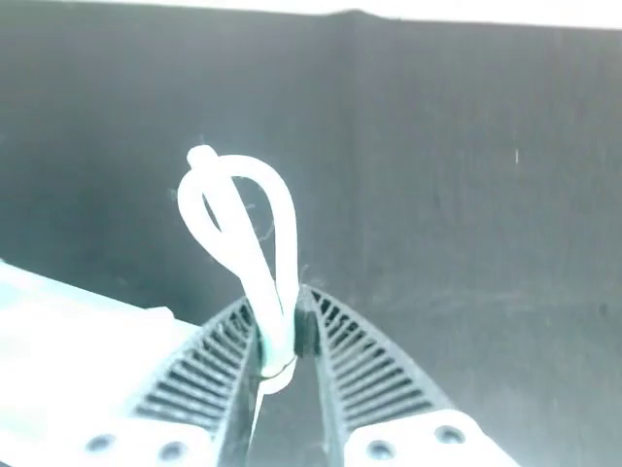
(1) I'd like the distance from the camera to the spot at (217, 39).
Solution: 42.9 cm
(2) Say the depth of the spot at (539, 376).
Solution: 35.4 cm
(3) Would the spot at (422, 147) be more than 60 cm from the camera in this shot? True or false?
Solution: False
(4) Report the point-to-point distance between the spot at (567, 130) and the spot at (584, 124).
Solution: 2.2 cm
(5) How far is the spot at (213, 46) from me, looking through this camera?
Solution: 42.6 cm
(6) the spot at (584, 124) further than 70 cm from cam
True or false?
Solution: False
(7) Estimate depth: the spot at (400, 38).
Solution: 44.5 cm
